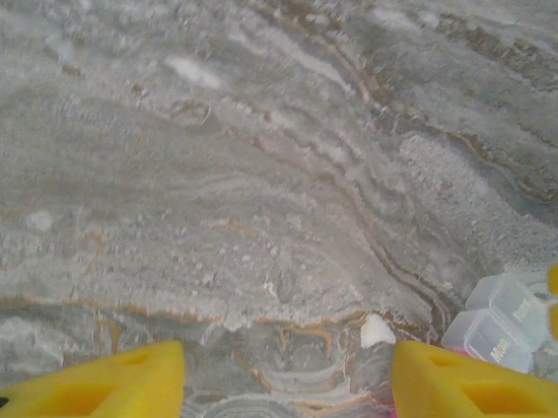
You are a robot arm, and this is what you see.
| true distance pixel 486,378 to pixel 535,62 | 0.33 m |
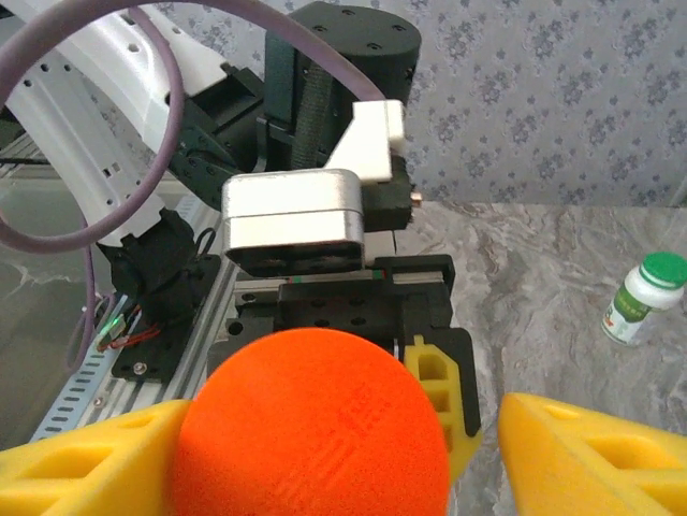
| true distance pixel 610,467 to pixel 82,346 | 0.57 m |
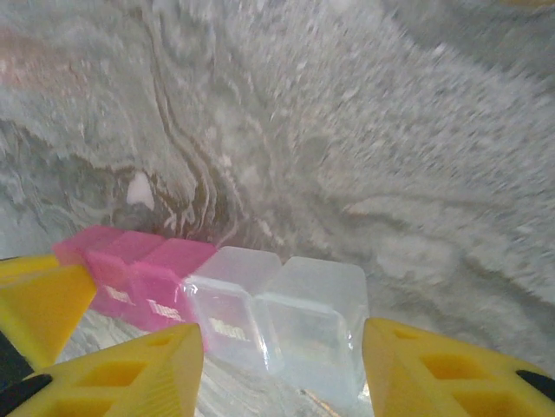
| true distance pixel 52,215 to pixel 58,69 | 0.09 m |
